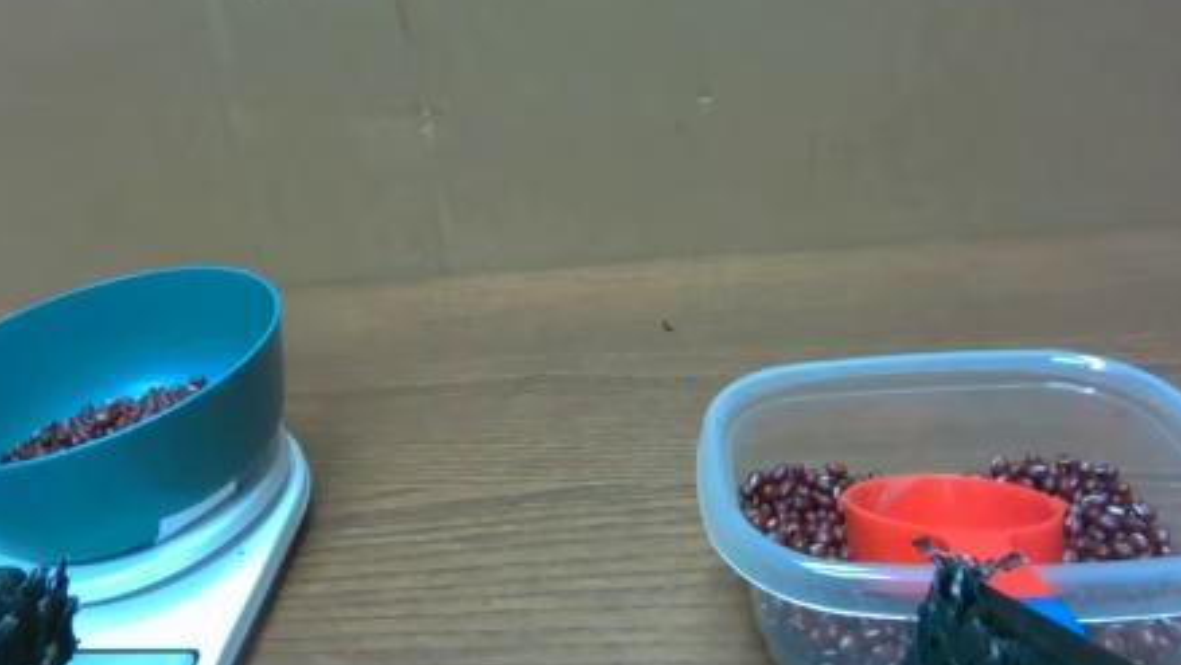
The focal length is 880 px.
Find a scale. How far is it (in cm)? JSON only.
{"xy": [170, 599], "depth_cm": 34.4}
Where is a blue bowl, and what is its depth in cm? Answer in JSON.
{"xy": [146, 329], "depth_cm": 45.2}
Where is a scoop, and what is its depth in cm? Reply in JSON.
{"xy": [983, 518], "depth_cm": 28.1}
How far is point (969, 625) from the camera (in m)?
0.086
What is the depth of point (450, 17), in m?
0.579
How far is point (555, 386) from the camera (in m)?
0.490
